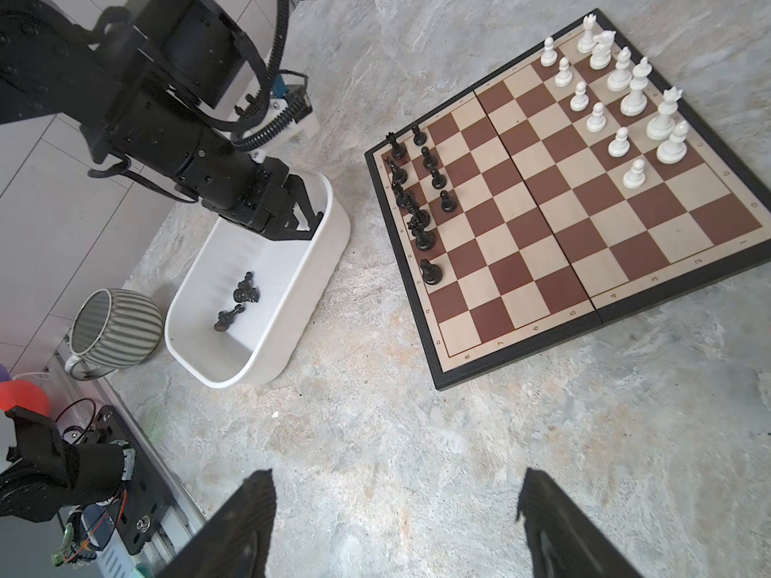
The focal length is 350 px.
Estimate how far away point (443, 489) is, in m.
0.30
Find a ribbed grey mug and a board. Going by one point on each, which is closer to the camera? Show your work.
Ribbed grey mug: pixel (116, 328), depth ≈ 45.2 cm
Board: pixel (587, 228), depth ≈ 30.4 cm
Compare the depths: 30.4 < 45.2
Closer: board
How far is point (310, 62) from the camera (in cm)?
58.6
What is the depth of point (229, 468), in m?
0.40
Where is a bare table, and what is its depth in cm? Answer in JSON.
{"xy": [453, 430], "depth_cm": 31.2}
